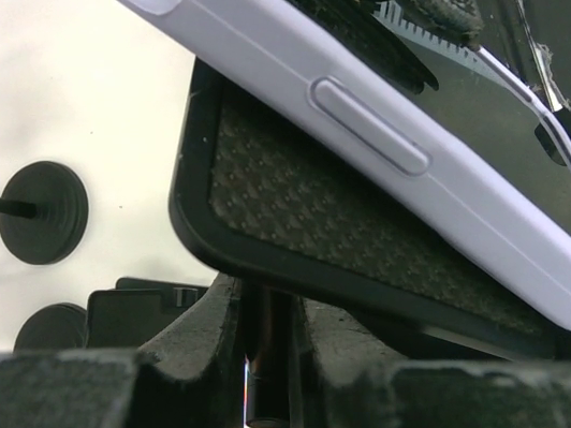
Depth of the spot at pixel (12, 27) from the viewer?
54.0 centimetres
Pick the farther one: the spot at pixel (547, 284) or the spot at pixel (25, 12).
the spot at pixel (25, 12)
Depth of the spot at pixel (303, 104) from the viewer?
7.1 centimetres
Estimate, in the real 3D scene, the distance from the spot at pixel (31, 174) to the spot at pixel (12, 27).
19.2 centimetres
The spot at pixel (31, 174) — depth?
49.5 centimetres
